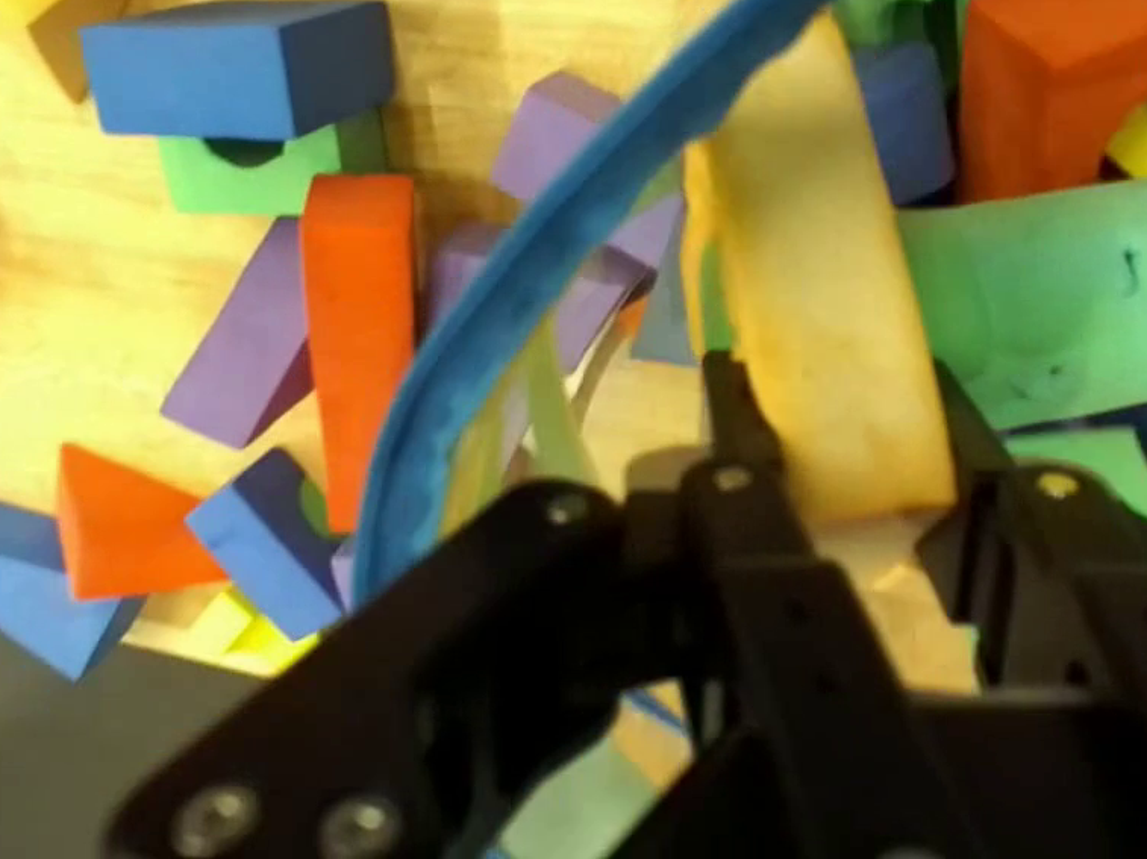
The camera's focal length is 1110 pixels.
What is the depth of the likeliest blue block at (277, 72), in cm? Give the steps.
Actual size ≈ 10.2 cm
Edge pixels: (86, 83), (393, 66)
Size in pixels = √((393 - 86)² + (83 - 66)²) = 307 px
Depth = focal length · actual size / size in pixels = 1110 · 10.2 / 307 = 36.9 cm
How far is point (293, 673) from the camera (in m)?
0.094
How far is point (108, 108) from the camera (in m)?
0.368
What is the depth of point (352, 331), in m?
0.388
